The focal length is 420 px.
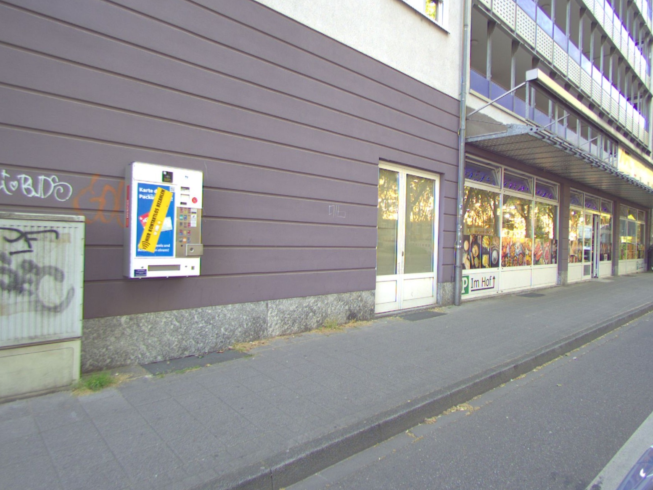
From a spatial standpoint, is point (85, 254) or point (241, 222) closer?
point (85, 254)

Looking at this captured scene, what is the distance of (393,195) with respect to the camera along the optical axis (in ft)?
23.3

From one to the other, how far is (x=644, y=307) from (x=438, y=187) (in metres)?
5.51

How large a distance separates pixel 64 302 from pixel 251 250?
202cm

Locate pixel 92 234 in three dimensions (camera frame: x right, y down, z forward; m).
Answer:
(-2.13, -0.10, 3.80)

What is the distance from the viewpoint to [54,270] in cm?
334

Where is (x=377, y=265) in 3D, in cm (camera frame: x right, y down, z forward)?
(81, 30, 657)

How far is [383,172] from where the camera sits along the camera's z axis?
22.5 feet

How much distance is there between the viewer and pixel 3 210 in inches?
125

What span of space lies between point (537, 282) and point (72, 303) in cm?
1120

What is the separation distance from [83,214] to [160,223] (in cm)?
65

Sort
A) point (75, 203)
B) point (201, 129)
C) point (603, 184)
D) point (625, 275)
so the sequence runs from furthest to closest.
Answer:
point (625, 275)
point (603, 184)
point (201, 129)
point (75, 203)

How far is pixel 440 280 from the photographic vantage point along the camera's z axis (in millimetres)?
7969

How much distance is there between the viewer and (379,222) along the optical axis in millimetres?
6761

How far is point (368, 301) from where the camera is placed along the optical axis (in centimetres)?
646

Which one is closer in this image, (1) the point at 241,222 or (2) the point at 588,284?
(1) the point at 241,222

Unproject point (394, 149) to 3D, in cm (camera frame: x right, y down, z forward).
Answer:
(111, -149, 674)

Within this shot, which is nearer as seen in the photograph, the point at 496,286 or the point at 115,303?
the point at 115,303

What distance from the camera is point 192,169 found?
13.7 feet

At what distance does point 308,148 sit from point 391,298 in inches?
114

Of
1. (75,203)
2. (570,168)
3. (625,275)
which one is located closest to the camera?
(75,203)

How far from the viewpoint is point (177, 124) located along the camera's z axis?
14.1 feet

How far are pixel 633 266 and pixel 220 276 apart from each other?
20.8 m
